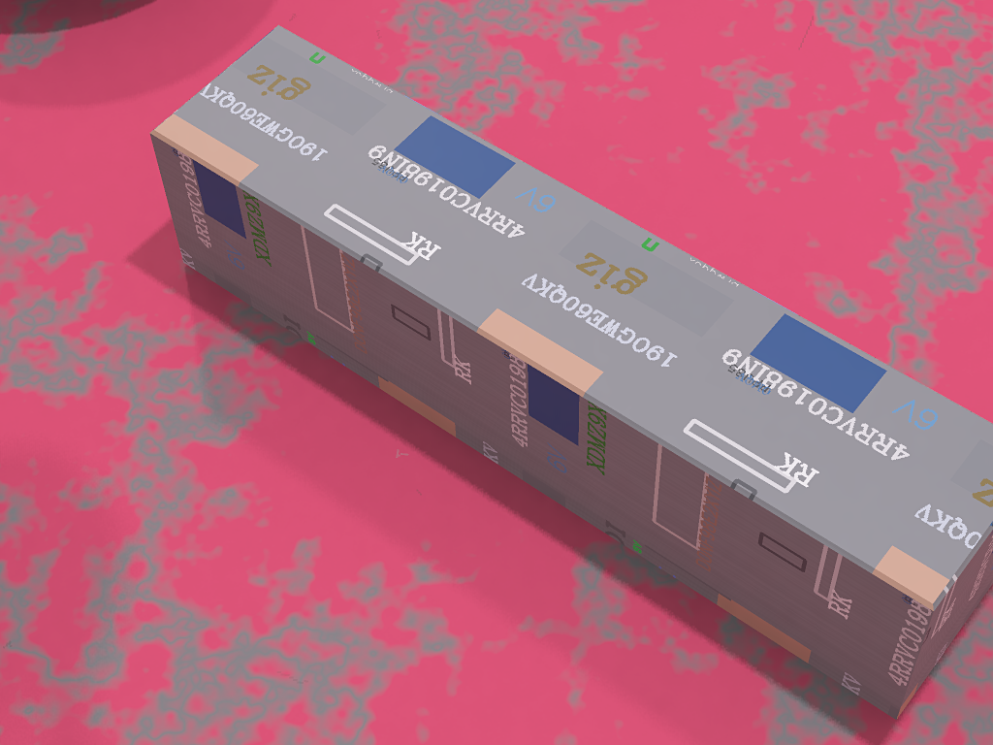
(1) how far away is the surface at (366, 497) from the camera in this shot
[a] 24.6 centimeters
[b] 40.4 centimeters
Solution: b
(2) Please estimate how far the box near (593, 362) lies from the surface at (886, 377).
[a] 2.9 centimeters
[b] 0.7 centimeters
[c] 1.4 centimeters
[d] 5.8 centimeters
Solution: d
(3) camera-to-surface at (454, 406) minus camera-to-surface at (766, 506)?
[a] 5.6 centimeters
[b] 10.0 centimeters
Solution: a
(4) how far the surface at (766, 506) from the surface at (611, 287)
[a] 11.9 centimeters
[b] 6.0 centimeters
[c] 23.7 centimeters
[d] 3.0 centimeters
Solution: b
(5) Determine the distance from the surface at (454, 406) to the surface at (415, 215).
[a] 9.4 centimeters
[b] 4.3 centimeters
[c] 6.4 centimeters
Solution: b
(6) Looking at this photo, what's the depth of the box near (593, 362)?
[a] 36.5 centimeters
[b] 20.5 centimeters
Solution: a
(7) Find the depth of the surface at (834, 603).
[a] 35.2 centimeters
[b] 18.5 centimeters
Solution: a
